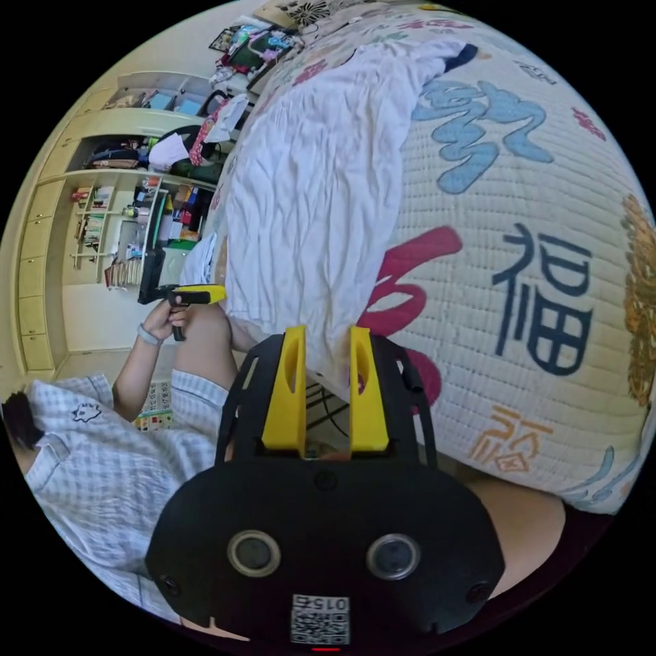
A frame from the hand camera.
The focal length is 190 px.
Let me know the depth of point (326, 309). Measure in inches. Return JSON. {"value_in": 7.0}
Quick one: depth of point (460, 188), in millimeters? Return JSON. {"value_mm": 90}
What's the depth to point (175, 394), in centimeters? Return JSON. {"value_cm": 32.9}
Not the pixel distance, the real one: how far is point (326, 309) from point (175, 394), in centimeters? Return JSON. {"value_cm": 39.9}
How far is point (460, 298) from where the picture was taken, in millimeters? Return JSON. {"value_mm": 103}
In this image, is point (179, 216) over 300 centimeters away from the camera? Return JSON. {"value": false}
